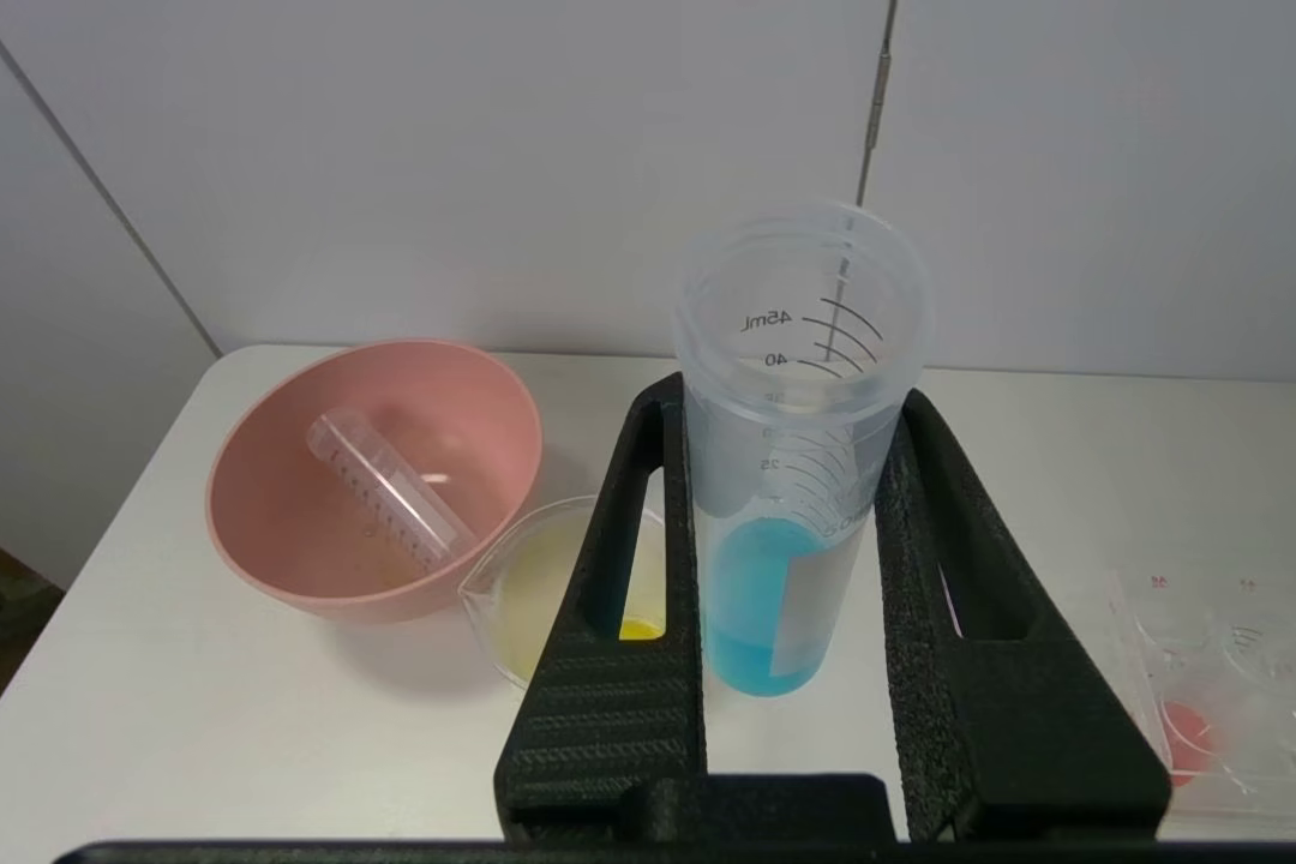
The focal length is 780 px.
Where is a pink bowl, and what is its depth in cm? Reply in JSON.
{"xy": [445, 400], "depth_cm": 41.9}
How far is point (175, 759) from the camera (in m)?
0.352
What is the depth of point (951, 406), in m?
0.477
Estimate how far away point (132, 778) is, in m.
0.346
